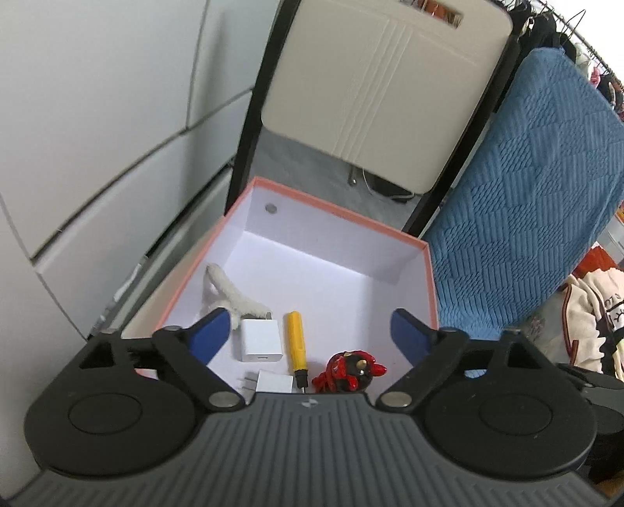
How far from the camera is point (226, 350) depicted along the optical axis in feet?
1.189

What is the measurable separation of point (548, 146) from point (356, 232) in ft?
1.217

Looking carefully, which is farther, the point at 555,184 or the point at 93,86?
the point at 555,184

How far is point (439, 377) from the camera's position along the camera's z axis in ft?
0.225

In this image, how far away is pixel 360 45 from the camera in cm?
34.8

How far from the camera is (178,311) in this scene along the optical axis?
0.287m

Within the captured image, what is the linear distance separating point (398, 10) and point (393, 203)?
1.510 meters

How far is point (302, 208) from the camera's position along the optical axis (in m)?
0.475

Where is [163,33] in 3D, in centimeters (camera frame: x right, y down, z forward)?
(-20.0, -29.4, 27.8)

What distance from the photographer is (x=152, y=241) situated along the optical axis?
21.20 inches

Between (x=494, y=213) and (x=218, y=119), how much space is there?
600mm

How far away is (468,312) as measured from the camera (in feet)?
1.819

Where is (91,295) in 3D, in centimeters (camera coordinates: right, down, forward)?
(-35.3, 7.2, 37.1)

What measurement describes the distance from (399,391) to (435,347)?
0.092ft

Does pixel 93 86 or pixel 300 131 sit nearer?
pixel 93 86

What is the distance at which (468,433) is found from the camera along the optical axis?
4.6cm

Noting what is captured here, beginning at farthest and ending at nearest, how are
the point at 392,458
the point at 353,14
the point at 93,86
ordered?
the point at 353,14 → the point at 93,86 → the point at 392,458

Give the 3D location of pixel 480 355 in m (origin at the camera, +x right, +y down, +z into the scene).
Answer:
(0.056, 0.035, 0.081)

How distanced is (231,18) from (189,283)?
1.551 feet

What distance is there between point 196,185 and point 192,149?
12.1 cm

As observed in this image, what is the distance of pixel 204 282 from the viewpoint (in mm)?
365

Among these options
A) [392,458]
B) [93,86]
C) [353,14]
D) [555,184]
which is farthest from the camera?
[555,184]

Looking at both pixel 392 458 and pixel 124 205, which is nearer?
pixel 392 458
